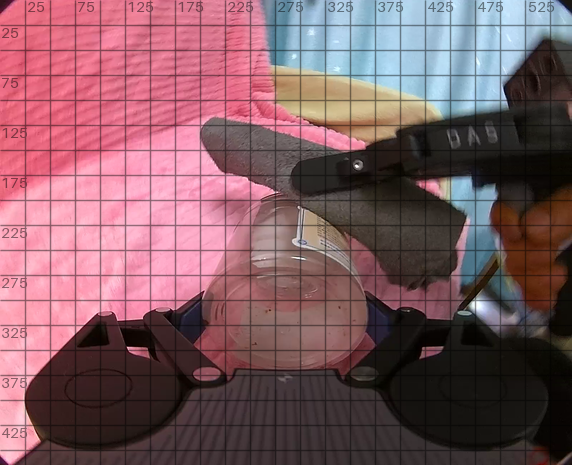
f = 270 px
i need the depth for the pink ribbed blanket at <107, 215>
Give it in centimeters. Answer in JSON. {"value_cm": 25.4}
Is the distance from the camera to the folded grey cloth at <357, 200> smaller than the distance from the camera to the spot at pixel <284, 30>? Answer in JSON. {"value": true}
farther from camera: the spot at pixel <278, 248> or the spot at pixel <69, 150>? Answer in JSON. {"value": "spot at pixel <69, 150>"}
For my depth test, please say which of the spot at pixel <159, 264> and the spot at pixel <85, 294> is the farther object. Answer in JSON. {"value": "spot at pixel <159, 264>"}
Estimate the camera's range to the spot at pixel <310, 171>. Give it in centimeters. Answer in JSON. {"value_cm": 13.6}
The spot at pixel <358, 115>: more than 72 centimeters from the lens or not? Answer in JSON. {"value": false}
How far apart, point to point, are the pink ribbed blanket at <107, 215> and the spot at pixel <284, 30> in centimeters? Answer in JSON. {"value_cm": 60.6}
